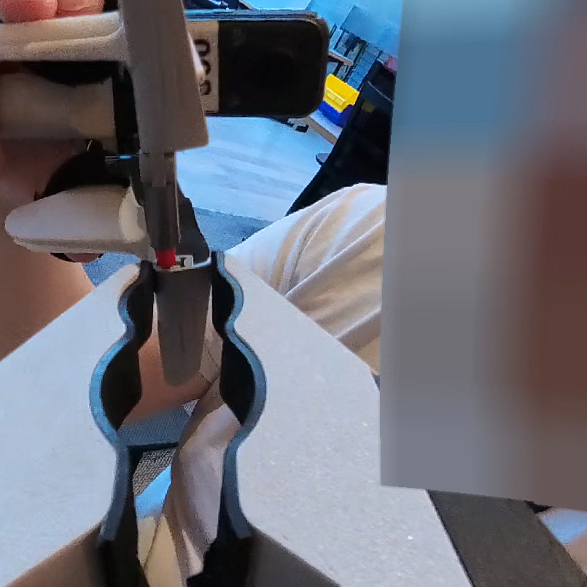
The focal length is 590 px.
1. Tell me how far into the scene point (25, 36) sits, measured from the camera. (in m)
~0.149m
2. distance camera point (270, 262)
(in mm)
~445mm
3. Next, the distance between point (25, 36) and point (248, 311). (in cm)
~10.3cm
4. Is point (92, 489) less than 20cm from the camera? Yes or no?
Yes
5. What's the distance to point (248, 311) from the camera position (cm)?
~11.2cm
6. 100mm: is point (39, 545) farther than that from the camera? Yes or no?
No
